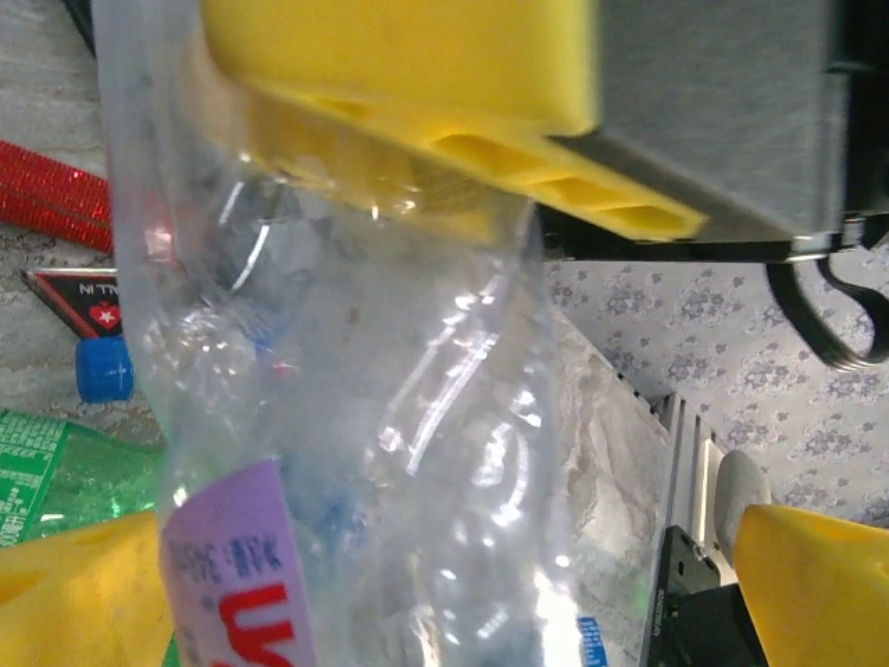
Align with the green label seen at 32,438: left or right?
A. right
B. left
B
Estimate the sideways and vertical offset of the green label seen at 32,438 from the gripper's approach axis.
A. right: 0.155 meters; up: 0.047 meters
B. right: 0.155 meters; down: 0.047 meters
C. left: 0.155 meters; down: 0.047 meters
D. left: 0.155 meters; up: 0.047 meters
C
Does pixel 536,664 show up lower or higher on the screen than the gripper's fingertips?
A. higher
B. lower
B
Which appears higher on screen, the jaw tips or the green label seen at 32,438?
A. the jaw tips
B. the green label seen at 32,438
B
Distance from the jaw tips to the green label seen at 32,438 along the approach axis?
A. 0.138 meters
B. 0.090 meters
B
